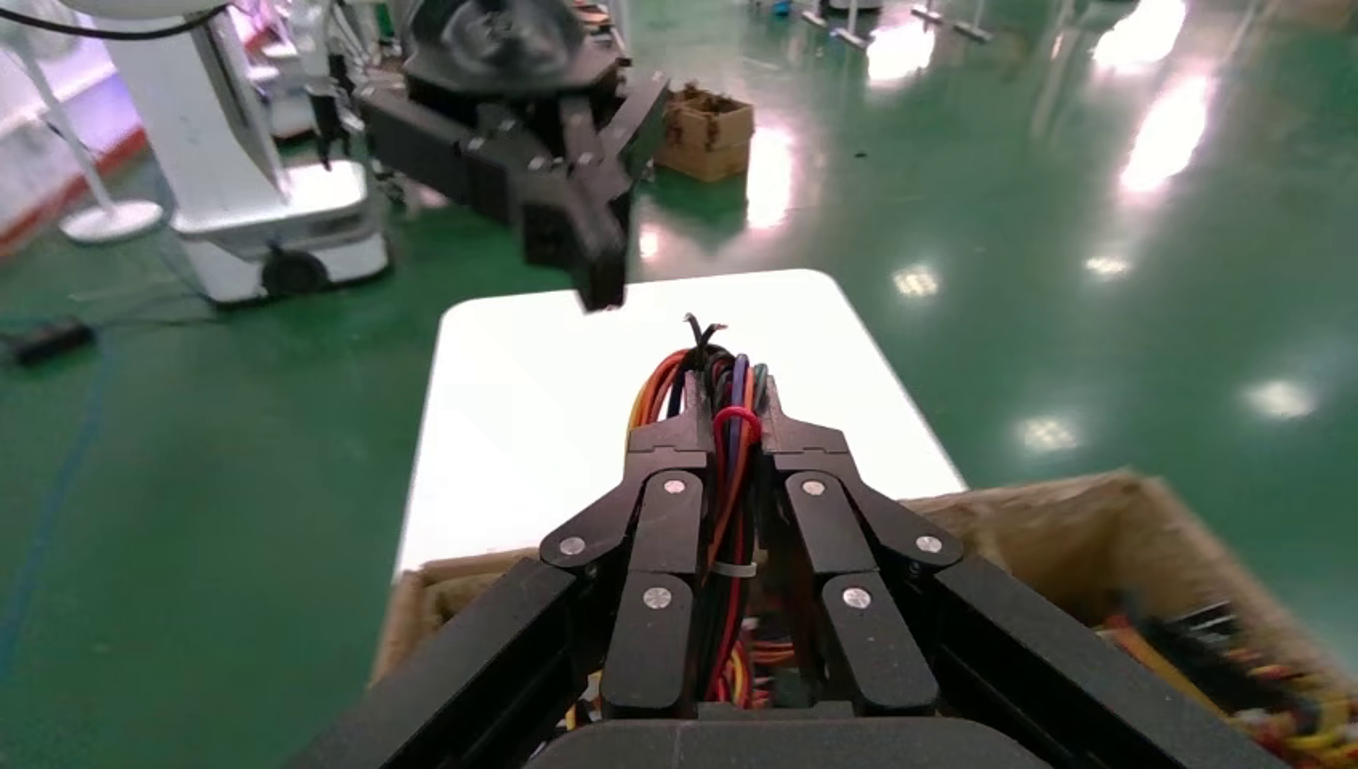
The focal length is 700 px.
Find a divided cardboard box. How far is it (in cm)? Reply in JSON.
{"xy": [710, 120], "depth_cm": 287.6}
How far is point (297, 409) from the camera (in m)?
1.971
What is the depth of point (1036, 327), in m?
2.234
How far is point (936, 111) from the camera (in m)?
3.679
